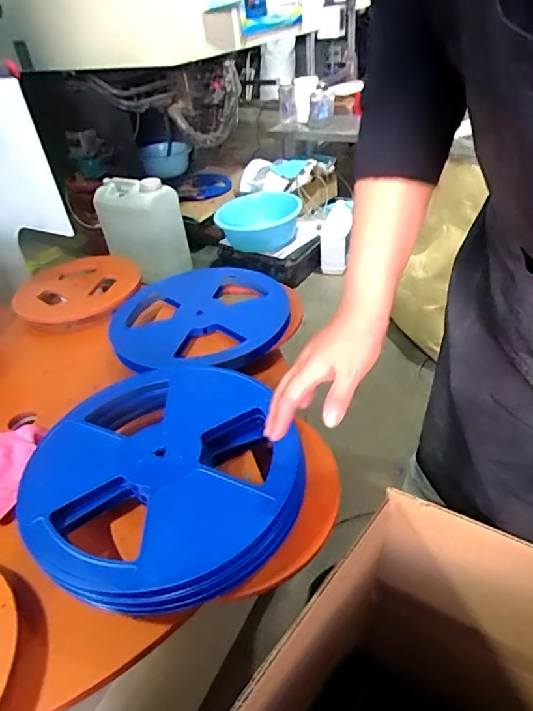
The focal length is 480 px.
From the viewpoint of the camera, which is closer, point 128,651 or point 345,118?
point 128,651

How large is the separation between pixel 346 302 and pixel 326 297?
1641mm

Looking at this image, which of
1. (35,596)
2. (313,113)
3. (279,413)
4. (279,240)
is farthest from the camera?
(313,113)

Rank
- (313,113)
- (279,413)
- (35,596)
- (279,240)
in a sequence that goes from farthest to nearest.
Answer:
(313,113), (279,240), (35,596), (279,413)

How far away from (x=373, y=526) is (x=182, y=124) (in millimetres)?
2108

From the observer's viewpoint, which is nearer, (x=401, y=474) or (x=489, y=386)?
(x=489, y=386)

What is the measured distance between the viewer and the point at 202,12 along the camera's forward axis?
5.432 feet

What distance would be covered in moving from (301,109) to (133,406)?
1907 millimetres

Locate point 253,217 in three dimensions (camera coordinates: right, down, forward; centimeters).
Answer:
(-5.1, -55.4, 190.8)

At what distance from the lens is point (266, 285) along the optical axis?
0.92m

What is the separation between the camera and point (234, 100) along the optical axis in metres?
2.05

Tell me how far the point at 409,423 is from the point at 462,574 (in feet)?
2.49

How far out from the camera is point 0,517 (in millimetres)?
603

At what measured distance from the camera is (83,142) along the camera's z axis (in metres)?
2.04

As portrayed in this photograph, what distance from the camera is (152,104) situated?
6.804 feet

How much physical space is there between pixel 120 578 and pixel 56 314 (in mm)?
654

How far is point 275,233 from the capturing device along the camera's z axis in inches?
74.09

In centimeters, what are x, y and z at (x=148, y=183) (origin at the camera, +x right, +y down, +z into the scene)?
(-43.9, -63.9, 176.6)

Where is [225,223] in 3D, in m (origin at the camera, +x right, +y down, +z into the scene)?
(-0.161, -0.514, 1.859)

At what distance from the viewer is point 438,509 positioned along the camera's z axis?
569 mm

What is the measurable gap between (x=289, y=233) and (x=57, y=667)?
1.66m

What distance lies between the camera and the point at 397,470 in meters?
1.28
